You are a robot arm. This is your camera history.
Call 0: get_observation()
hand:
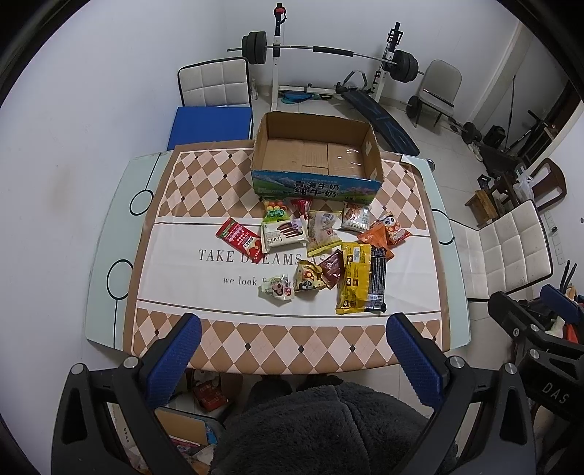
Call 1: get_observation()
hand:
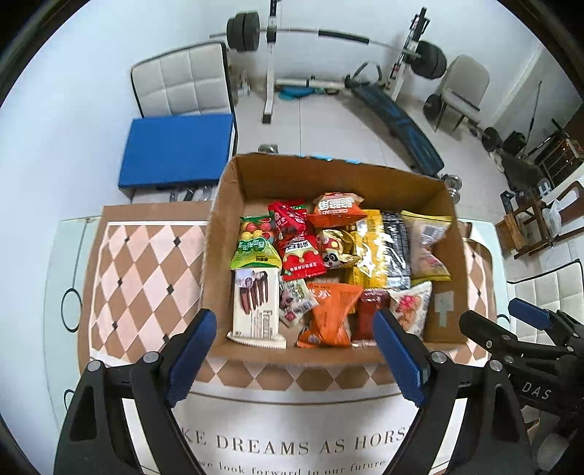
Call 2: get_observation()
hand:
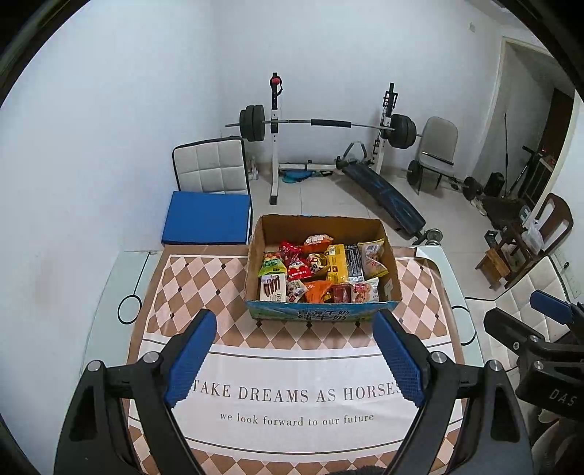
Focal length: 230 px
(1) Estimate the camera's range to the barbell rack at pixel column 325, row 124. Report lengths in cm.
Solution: 162.4 cm
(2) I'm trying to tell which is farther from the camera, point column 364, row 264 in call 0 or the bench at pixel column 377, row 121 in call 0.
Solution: the bench at pixel column 377, row 121 in call 0
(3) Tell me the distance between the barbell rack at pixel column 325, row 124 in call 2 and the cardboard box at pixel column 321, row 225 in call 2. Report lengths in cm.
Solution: 141.1 cm
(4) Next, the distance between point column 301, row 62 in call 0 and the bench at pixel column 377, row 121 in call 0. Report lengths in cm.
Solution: 93.5 cm
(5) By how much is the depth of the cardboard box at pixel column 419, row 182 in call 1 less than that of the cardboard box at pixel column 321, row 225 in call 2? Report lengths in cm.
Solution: 30.4 cm
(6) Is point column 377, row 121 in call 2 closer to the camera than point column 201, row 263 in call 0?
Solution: no
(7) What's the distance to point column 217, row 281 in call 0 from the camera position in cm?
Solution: 50.3 cm
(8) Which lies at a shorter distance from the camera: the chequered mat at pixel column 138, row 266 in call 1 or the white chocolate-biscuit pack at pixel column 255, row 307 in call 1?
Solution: the white chocolate-biscuit pack
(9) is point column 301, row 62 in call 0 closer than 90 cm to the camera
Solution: no
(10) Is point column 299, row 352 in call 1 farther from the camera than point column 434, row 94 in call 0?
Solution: no
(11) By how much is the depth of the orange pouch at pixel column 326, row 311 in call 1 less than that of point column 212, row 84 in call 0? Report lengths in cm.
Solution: 63.1 cm
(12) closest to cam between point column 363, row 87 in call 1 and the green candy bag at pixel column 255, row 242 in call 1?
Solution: the green candy bag at pixel column 255, row 242 in call 1
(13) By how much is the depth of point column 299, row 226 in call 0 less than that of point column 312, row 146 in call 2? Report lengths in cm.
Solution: 153.2 cm
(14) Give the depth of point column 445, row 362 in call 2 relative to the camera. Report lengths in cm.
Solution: 6.9 cm
